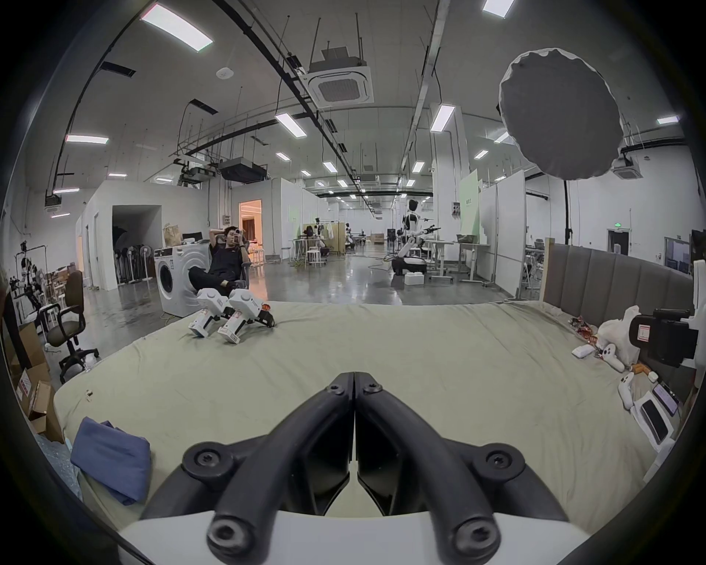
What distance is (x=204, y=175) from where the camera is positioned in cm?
526.6

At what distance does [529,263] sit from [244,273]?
4.88 m

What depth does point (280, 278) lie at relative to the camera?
433.6cm

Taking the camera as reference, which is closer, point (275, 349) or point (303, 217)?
point (275, 349)

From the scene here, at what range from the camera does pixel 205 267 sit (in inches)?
85.66

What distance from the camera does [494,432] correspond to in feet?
0.87

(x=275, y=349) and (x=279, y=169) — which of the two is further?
(x=279, y=169)

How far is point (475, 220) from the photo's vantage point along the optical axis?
10.785 feet

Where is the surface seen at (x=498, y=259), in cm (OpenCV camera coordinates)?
(239.4, -39.5, 290.1)

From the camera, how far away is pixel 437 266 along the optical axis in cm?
420.4

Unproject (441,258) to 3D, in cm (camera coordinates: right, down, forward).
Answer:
(175.4, -48.6, 393.1)

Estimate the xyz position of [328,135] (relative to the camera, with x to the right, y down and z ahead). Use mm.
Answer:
(-763, -4585, 5393)

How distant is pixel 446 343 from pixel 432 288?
2.74 m

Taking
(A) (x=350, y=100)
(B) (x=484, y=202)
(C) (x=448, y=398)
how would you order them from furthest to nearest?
(B) (x=484, y=202)
(A) (x=350, y=100)
(C) (x=448, y=398)

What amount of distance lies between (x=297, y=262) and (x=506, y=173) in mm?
7434

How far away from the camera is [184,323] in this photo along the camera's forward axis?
0.77m

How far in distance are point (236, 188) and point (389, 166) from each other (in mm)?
5772

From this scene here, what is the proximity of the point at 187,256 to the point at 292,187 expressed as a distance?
5.49 meters

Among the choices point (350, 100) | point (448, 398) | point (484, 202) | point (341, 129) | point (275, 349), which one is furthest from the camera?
point (341, 129)

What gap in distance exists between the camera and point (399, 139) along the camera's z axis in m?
5.75

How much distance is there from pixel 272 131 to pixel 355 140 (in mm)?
2778

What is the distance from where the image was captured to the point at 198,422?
11.16 inches

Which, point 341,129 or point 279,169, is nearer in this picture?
point 341,129
